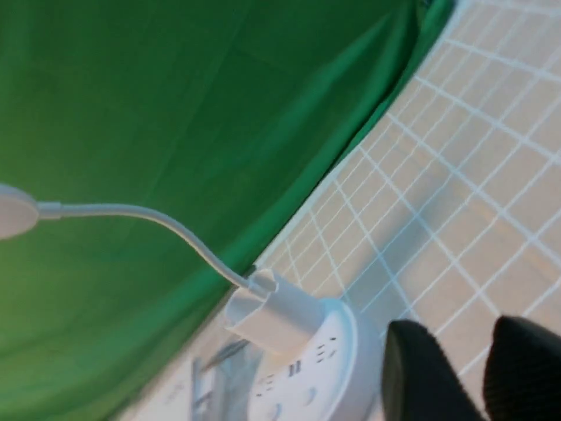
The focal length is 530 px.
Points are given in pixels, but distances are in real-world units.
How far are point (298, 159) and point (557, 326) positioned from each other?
1.306 feet

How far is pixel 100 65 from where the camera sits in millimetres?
587

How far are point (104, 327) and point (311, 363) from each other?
0.43 m

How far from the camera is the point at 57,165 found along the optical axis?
62.9cm

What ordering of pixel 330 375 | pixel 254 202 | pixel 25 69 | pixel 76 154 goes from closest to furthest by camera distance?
1. pixel 330 375
2. pixel 25 69
3. pixel 76 154
4. pixel 254 202

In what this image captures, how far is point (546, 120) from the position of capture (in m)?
0.40

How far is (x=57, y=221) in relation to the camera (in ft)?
2.19

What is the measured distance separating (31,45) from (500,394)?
0.59 meters

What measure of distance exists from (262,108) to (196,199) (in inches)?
5.59

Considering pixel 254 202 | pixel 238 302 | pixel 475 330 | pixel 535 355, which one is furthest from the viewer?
pixel 254 202

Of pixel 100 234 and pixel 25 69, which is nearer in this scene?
pixel 25 69

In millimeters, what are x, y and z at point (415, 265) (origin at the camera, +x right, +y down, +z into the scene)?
(109, 44, 437)

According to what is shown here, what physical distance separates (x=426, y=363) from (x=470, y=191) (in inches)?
14.04

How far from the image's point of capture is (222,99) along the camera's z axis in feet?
2.05

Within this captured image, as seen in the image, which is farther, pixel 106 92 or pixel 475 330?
pixel 106 92

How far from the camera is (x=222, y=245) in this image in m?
0.70

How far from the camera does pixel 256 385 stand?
18.59 inches

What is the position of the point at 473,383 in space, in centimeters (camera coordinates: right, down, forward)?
(11.8, 10.6, 33.3)

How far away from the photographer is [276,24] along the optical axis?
59.7cm

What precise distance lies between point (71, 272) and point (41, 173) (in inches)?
5.77

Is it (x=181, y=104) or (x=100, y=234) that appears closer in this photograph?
(x=181, y=104)

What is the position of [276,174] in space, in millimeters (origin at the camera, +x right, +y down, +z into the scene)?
(-6, -45, 666)

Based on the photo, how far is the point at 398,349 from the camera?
0.345 ft
